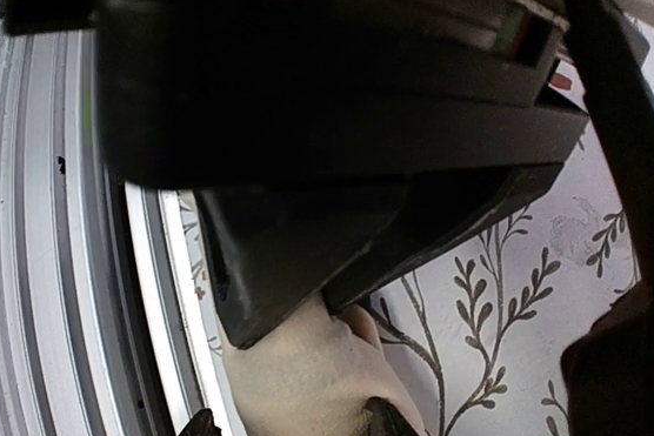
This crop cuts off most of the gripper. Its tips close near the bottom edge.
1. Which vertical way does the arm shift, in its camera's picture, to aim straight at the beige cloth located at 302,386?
Up
